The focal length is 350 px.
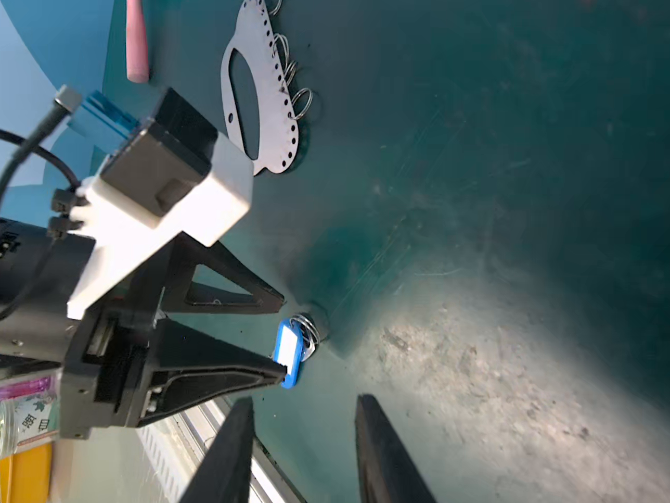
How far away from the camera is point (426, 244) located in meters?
0.181

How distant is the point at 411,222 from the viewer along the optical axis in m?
0.187

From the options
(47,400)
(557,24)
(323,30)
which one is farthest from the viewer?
(47,400)

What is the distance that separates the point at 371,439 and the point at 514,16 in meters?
0.167

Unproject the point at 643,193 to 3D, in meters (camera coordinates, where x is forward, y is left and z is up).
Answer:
(0.131, -0.106, 0.020)

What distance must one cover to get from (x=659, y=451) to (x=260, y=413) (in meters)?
0.215

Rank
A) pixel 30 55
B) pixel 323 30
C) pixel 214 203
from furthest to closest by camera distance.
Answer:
1. pixel 30 55
2. pixel 323 30
3. pixel 214 203

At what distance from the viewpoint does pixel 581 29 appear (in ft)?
0.454

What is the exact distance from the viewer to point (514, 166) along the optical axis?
0.511 ft

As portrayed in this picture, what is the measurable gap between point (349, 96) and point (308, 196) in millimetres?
65

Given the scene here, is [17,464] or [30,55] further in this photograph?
[17,464]

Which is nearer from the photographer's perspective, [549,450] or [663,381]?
[663,381]

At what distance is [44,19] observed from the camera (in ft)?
1.572

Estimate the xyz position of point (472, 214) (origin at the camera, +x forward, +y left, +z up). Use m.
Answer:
(0.167, -0.062, 0.017)

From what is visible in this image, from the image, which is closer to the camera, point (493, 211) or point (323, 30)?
point (493, 211)

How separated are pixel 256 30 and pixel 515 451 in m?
0.293

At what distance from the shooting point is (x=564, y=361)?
0.149 meters

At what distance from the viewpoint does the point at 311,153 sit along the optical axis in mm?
230

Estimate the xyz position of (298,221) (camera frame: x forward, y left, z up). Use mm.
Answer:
(239, 26, 21)

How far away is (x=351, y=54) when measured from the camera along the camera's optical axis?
20.7 cm

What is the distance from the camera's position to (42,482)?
0.659m

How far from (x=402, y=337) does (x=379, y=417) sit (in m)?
0.107

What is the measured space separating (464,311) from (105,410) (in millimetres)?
161
